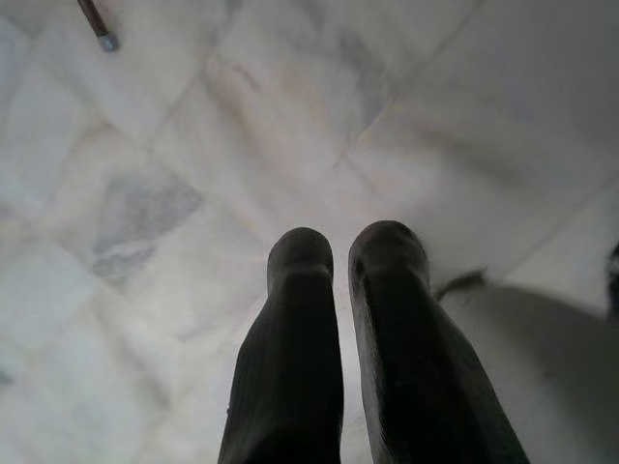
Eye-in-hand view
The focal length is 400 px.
Query: I want to know how far point x=322, y=178 is from point x=185, y=306. (Unit: millimetres) Return JSON.
Result: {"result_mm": 329}
Query: What is the distance between the camera and point x=99, y=338, in millimetres? Return JSON.
Result: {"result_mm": 738}
Query: Checking: how far is point x=435, y=237 from my camera right now, in millimetres? Return JSON.
Result: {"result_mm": 612}
Query: Judging by depth only, is point x=420, y=138 nearer to the viewer than point x=180, y=287? Return JSON.
Result: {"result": true}
Query: Measure the straight-line distance from point x=435, y=237 to point x=420, y=138. (Unit: millimetres) Return JSON.
Result: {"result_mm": 152}
Query: I'd like the distance from the camera to point x=48, y=217. (Unit: millimetres) Return JSON.
Result: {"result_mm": 716}
Query: At what distance from the camera does point x=185, y=306 appear, in millimetres? Return JSON.
Result: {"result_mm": 693}
Query: For this image, determine the depth of point x=322, y=178. (Unit: millimetres) Return JSON.
Result: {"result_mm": 626}
